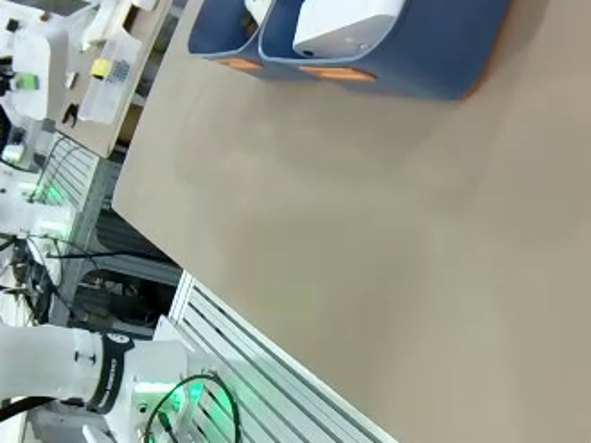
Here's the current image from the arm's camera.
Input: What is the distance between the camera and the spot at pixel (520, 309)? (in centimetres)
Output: Close to 37.7 centimetres.
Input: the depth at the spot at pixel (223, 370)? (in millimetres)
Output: It's about 951 millimetres away.
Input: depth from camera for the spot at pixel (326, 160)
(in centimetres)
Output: The depth is 59.6 centimetres.
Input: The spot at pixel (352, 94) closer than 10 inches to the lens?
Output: nope
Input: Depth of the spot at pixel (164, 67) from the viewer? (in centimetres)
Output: Roughly 109.4 centimetres from the viewpoint.
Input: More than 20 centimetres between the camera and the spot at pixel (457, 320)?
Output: yep
